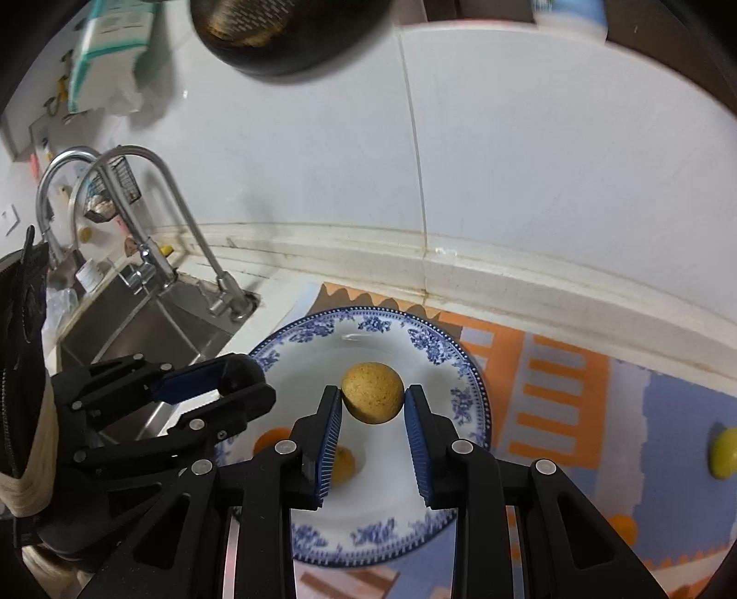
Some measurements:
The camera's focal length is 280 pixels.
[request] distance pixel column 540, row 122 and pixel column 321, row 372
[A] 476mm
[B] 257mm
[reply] B
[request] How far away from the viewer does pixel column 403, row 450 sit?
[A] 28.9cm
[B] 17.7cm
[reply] B
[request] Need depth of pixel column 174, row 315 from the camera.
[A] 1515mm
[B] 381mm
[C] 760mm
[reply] B
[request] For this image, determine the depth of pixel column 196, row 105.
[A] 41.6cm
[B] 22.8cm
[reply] B
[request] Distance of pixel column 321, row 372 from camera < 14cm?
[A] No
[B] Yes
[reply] A
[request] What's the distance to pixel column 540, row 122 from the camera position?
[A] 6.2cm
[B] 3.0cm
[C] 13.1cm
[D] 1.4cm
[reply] C
